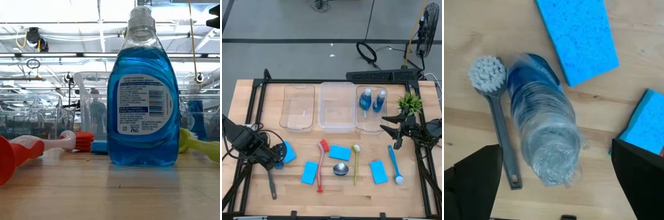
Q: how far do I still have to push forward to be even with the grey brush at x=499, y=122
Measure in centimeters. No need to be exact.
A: 13 centimetres
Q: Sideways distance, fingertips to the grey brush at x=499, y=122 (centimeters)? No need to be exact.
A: left 6 centimetres
